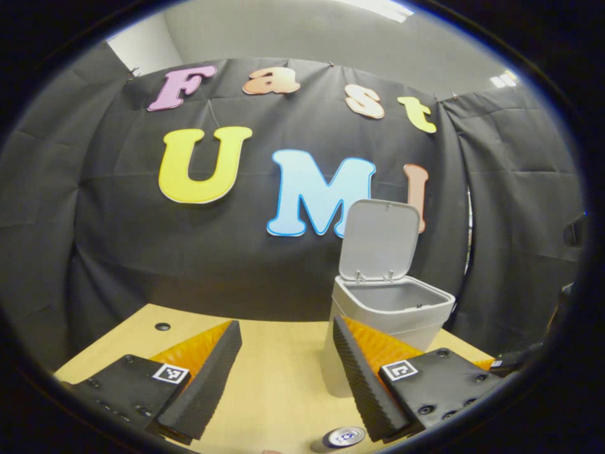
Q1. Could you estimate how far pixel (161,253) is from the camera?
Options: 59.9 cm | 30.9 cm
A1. 59.9 cm

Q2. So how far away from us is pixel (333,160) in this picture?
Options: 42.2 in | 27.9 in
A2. 27.9 in

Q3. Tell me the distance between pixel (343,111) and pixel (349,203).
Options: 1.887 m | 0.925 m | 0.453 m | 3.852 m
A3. 0.453 m

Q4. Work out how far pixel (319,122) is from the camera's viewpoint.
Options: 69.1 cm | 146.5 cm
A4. 69.1 cm

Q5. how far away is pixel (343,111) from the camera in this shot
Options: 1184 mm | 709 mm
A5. 709 mm

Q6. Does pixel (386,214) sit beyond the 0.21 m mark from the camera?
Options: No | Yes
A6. Yes

